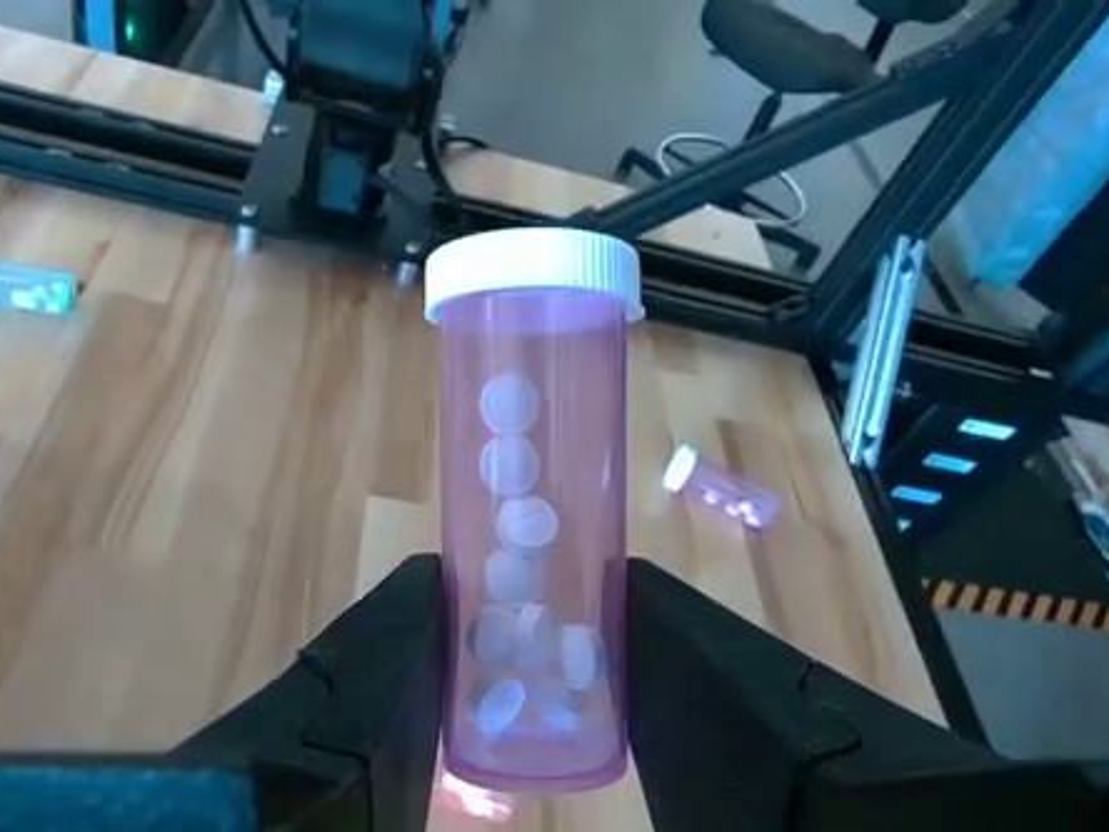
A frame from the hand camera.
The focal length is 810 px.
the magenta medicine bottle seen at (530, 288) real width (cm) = 2.2
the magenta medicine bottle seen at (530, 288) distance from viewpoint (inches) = 3.7
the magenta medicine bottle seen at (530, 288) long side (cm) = 6.5
